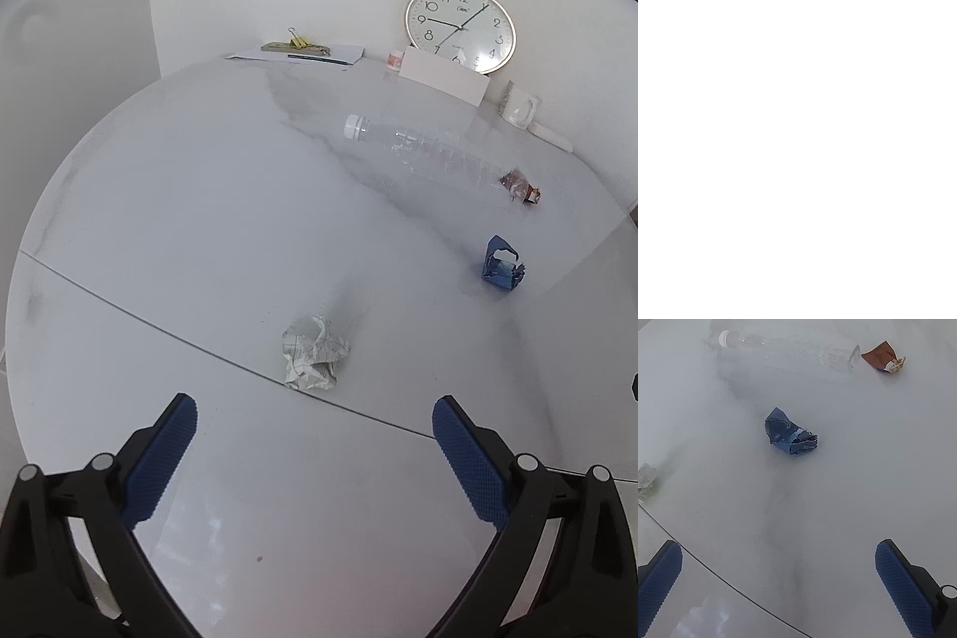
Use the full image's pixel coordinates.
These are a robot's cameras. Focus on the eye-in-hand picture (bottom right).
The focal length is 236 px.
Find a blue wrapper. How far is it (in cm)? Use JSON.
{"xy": [789, 433], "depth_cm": 26.3}
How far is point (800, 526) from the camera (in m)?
0.232
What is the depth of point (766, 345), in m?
0.318
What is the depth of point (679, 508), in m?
0.264
